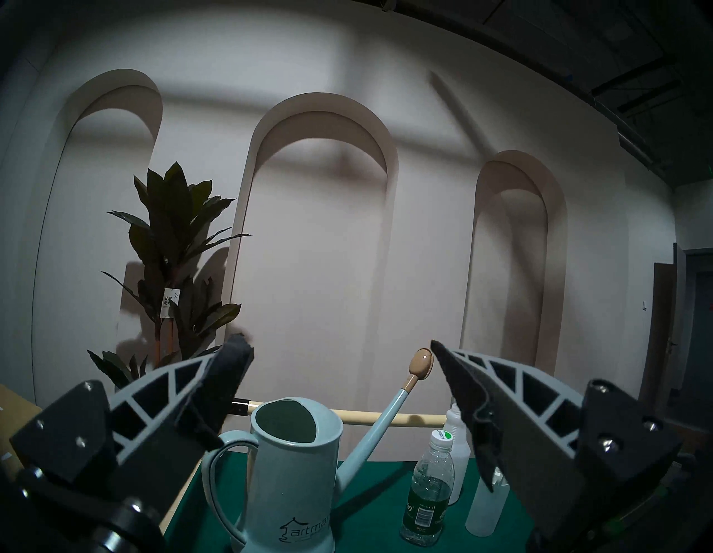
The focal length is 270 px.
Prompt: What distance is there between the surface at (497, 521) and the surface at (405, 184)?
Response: 4.7 ft

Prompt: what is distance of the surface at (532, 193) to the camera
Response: 6.2 ft

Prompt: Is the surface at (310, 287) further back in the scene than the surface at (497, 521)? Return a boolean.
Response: true

